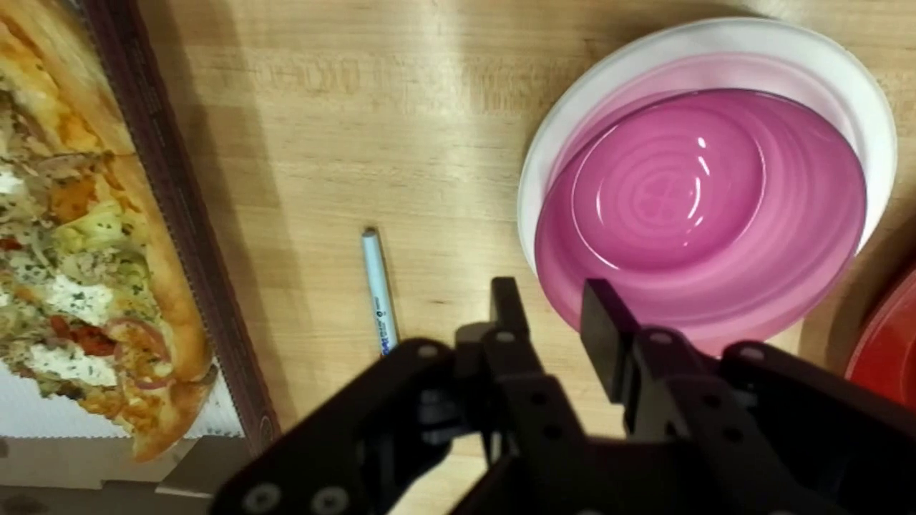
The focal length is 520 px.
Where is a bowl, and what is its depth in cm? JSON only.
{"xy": [704, 212], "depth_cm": 24.2}
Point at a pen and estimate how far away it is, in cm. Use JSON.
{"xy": [376, 274], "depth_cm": 28.1}
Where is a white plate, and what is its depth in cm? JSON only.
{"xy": [841, 91], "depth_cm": 18.9}
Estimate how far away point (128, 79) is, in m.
0.213
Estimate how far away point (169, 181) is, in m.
0.239
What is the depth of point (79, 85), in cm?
22.6
